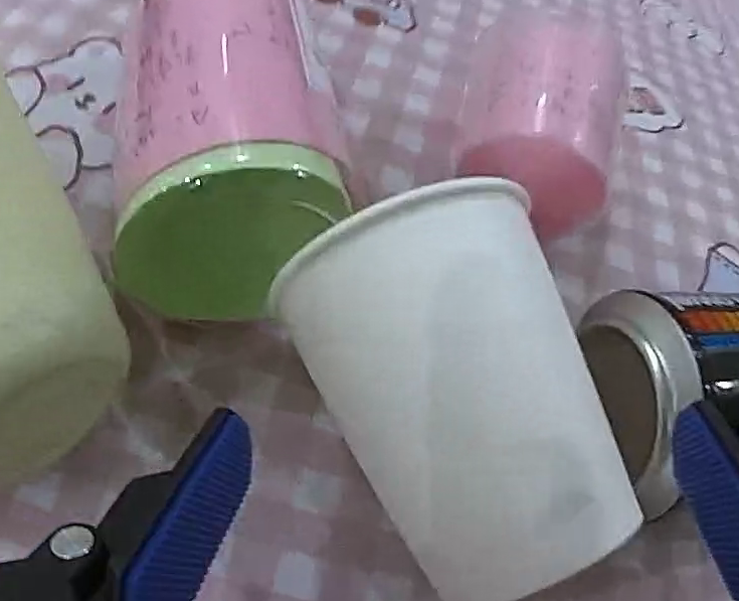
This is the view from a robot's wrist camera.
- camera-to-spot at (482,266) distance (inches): 5.2
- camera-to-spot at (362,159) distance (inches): 9.2
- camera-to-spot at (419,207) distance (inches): 5.1
